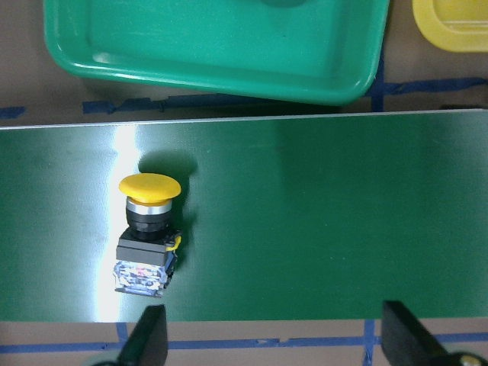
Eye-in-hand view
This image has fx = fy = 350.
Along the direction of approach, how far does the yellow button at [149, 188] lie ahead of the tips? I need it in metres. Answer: 0.072 m.
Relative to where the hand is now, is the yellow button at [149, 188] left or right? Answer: Left.
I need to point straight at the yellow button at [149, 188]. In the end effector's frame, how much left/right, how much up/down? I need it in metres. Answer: Left by 0.073 m and up by 0.046 m.
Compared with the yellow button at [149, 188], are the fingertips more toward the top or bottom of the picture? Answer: Bottom.
